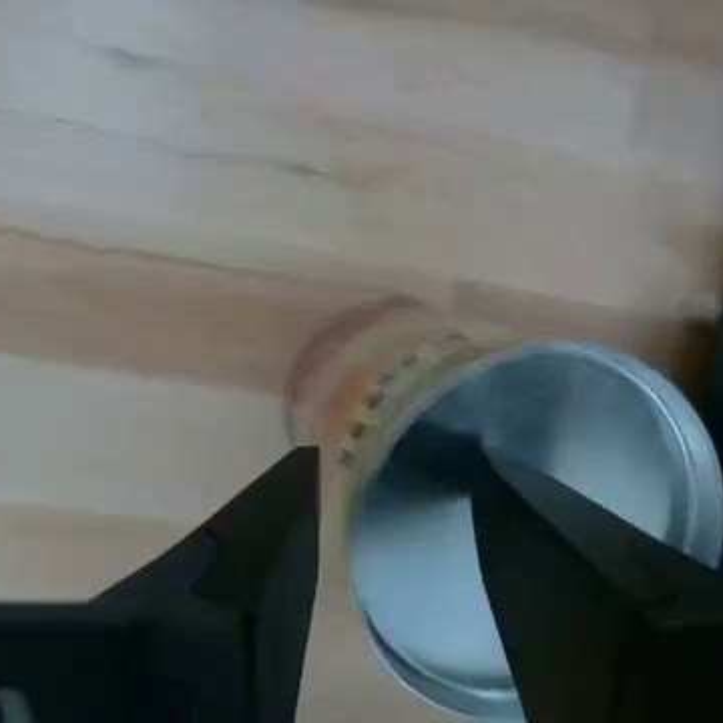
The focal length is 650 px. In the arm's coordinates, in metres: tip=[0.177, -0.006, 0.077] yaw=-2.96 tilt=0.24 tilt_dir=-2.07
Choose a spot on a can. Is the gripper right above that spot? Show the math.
Can: pixel (464, 394)
Where the gripper would land: (392, 465)
Error right in the picture ≈ 0.013 m
Error up in the picture ≈ 0.013 m
Picture right, in the arm's axes = (cos(yaw), sin(yaw)) = (cos(-2.96), sin(-2.96)) = (-0.984, -0.181)
Picture up, in the arm's axes = (-sin(yaw), cos(yaw)) = (0.181, -0.984)
Move = error right × picture right + error up × picture up = 0.013 × (-0.984, -0.181) + 0.013 × (0.181, -0.984) = (-0.010, -0.015) m
Target = tip + move = (0.177, -0.006) + (-0.010, -0.015) = (0.167, -0.021) m
Distance to move = √((-0.010)² + (-0.015)²) = 0.018 m
Lined up (within 0.02 m)? 0.018 < 0.02, so yes
